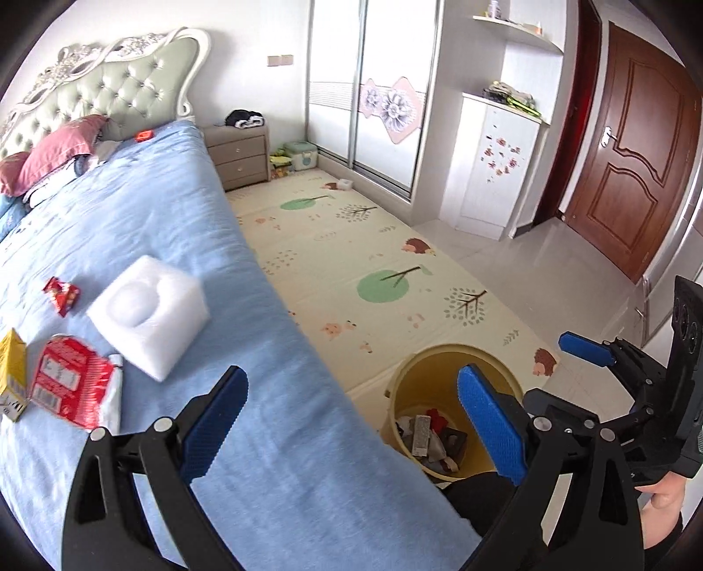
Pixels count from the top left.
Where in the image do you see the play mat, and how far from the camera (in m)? (374, 264), 1.104 m
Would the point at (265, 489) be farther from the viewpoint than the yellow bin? no
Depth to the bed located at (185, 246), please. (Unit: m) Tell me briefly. Around 0.304 m.
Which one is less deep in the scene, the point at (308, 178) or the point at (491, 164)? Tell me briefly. Closer: the point at (491, 164)
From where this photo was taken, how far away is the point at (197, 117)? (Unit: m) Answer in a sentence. I'd say 1.334 m.
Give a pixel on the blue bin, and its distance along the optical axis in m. I'd need a view that shows the blue bin, and this one doesn't.
